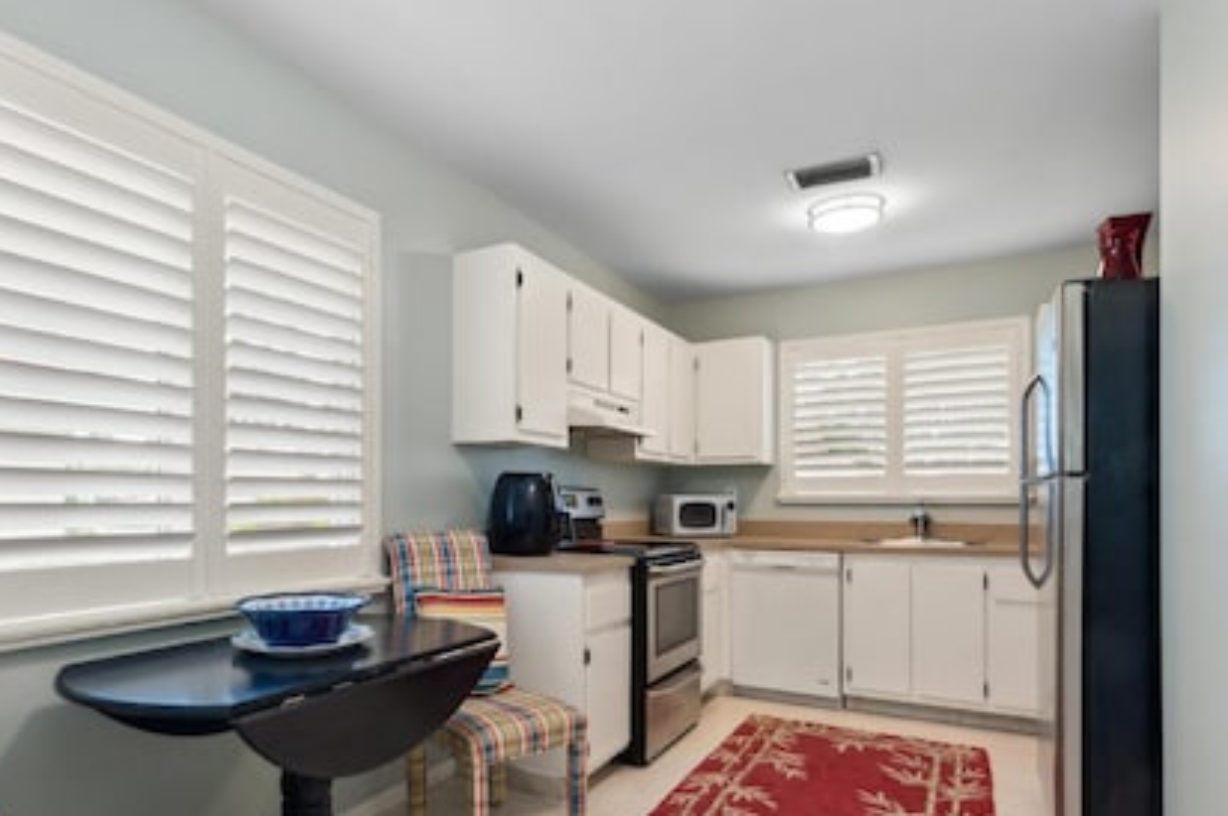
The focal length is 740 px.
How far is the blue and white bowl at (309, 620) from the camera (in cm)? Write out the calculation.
Opposite edges: (239, 606), (363, 606)
Real span ≈ 30.0 cm
Span in the image = 363 - 239 = 124 px
Depth = focal length * real span / span in the image = 740 * 30.0 / 124 = 179.0 cm
